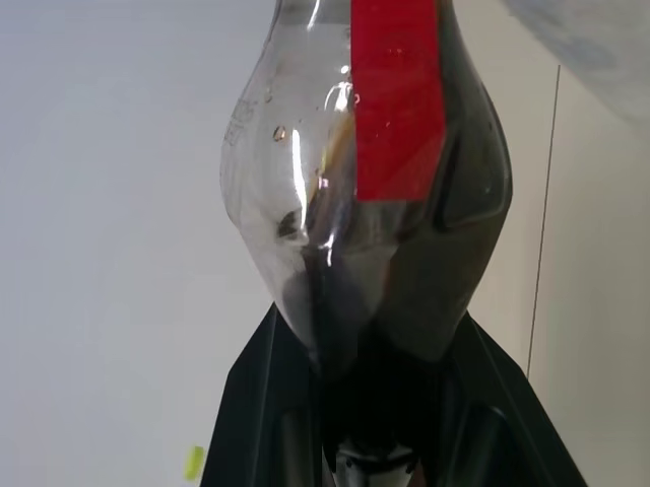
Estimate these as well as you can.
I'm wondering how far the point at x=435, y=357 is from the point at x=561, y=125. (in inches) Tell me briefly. 11.6 inches or so.
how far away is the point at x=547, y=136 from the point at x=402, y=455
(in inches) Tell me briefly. Around 11.8 inches, point to point.
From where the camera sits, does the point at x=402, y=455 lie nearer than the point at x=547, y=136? yes
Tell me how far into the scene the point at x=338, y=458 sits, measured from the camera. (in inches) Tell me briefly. Depth: 2.8 inches.
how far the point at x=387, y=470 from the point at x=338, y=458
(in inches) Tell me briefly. 0.3 inches or so.
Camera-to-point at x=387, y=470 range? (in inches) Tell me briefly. Close to 2.8 inches.
